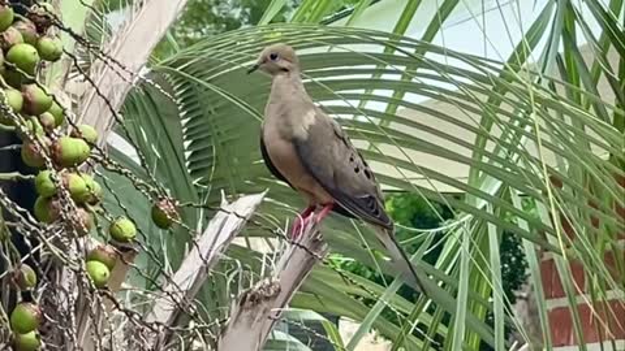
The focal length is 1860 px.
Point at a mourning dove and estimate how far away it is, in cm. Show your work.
Position in the image: (319, 156)
Edge pixels: (257, 63), (421, 289)
Apparent span = sqrt((421 - 257)^2 + (289 - 63)^2) = 279 px
Physical span ≈ 27.5 cm
Depth = focal length * physical span / apparent span = 1860 * 27.5 / 279 = 183.3 cm
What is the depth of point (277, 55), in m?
1.804
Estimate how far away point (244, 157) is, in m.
1.912
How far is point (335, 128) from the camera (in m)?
1.829
